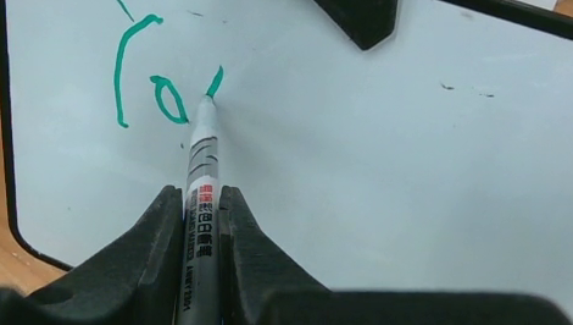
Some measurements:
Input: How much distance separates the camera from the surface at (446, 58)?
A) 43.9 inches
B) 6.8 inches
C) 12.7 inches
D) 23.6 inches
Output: B
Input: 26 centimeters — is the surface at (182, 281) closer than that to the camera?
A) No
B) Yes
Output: B
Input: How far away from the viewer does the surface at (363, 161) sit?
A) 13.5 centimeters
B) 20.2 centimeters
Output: B
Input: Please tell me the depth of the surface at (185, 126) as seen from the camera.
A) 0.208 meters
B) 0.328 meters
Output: A
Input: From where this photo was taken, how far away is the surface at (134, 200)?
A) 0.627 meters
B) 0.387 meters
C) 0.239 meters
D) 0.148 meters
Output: C
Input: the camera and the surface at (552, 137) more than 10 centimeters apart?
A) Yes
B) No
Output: A
